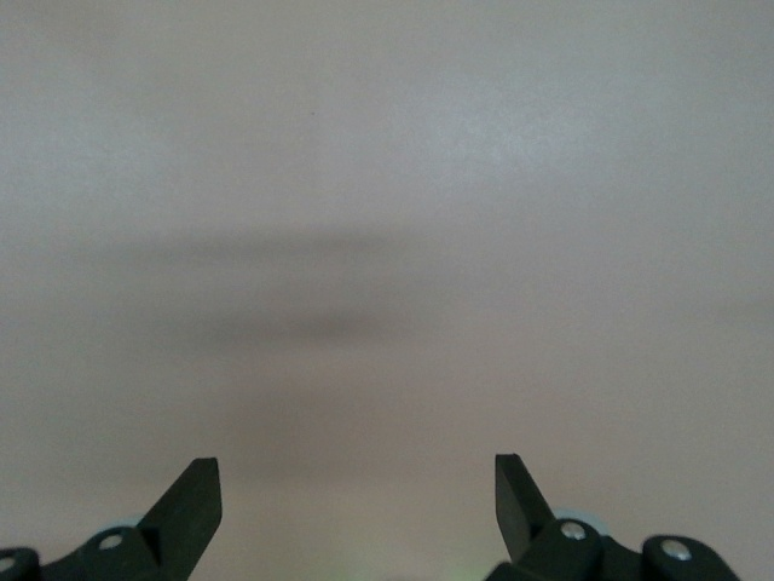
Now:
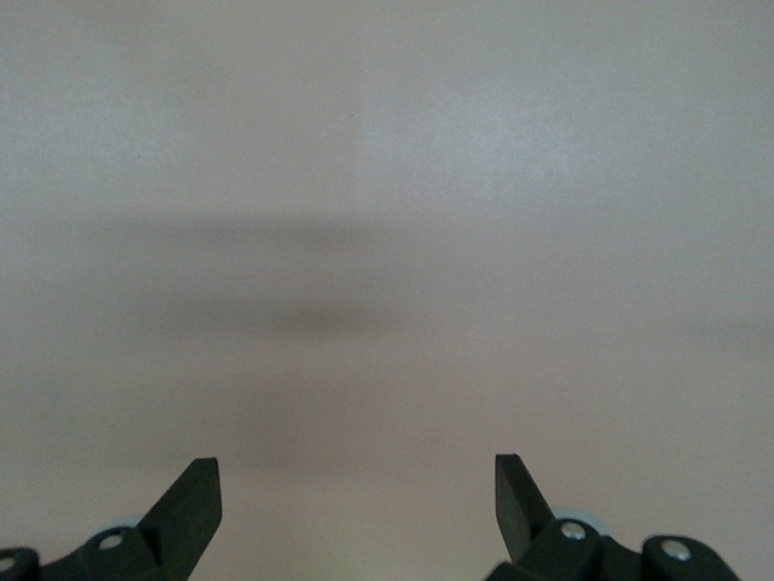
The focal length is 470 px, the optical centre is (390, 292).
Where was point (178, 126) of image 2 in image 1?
[150, 135]
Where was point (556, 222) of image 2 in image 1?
[518, 204]
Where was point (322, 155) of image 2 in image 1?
[288, 154]
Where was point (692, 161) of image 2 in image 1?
[644, 137]
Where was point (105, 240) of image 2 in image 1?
[88, 248]
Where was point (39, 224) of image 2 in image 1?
[25, 237]
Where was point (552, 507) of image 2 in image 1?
on the gripper
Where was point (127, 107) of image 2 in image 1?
[101, 120]
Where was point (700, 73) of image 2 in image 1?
[645, 51]
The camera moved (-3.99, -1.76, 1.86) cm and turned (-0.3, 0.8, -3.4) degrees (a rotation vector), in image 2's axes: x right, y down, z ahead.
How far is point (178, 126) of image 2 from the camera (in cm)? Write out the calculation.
Same point in image 1: (150, 135)
Lens distortion: small
Corrected for the turn = (150, 135) rotated by (0.3, -0.8, 3.4) degrees = (151, 117)
Disparity in x = 151 - 178 = -27 px
Pixels from centre = 151 - 390 = -239 px
Depth = (focal length * move right - pixels from centre * move ahead) / disparity = (470 * (-3.99) - (-239) * 1.86) / (-27) = (-1875.3 - (-444.54)) / (-27) = -1430.76 / (-27) = 53.0 cm
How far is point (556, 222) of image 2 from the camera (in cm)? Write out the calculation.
Same point in image 1: (518, 204)
Lens distortion: small
Corrected for the turn = (518, 204) rotated by (0.3, -0.8, 3.4) degrees = (516, 209)
Disparity in x = 516 - 556 = -40 px
Pixels from centre = 516 - 390 = 126 px
Depth = (focal length * move right - pixels from centre * move ahead) / disparity = (470 * (-3.99) - 126 * 1.86) / (-40) = (-1875.3 - 234.36) / (-40) = -2109.66 / (-40) = 52.7 cm
